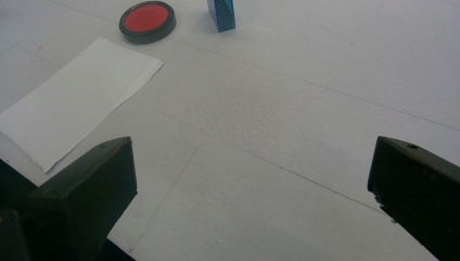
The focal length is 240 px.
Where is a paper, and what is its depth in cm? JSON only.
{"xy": [81, 100], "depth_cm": 24.6}
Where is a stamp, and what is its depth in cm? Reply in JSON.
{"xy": [220, 13], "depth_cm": 26.1}
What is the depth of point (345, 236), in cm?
15.8
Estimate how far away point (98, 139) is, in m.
0.219
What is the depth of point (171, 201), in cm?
18.3
